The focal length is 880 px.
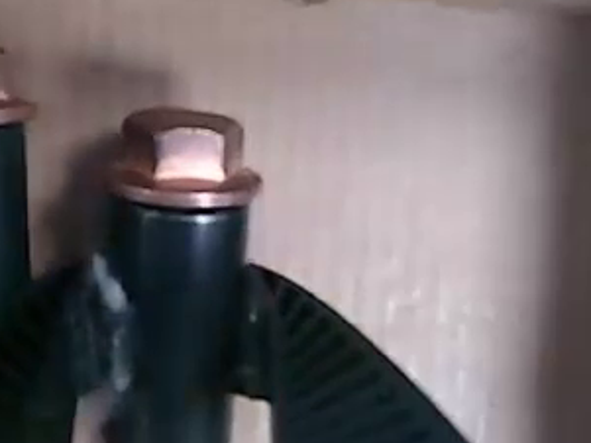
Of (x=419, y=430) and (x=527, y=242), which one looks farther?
(x=527, y=242)

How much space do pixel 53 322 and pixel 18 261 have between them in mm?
11

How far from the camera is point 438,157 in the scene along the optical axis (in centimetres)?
13.5

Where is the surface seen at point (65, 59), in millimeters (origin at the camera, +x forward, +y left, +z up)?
(124, 33, 23)

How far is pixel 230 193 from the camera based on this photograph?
0.367 ft

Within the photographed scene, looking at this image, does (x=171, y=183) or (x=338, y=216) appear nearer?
(x=171, y=183)

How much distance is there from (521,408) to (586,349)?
0.013 meters

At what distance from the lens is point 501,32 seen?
0.135 meters

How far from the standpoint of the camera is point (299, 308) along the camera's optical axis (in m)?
0.118

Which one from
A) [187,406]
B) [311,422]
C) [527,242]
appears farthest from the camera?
[527,242]

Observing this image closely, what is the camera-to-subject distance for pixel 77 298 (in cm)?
11.2

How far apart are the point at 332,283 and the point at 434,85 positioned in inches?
1.32

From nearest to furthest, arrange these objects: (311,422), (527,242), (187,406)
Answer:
(311,422), (187,406), (527,242)

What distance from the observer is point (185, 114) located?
0.114m

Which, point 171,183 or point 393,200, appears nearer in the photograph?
point 171,183

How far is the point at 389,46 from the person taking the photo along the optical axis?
13.3 centimetres

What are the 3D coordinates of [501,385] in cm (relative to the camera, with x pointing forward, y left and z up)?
(14.4, -3.1, -2.5)

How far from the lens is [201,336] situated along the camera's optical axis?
0.117 metres

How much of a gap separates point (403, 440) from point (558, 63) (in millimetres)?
68

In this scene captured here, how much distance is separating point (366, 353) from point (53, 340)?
37mm

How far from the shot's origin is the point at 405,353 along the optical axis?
0.141 meters

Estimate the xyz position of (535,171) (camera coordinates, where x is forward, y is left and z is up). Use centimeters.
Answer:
(14.0, -3.6, 0.8)

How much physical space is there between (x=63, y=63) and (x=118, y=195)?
0.086ft
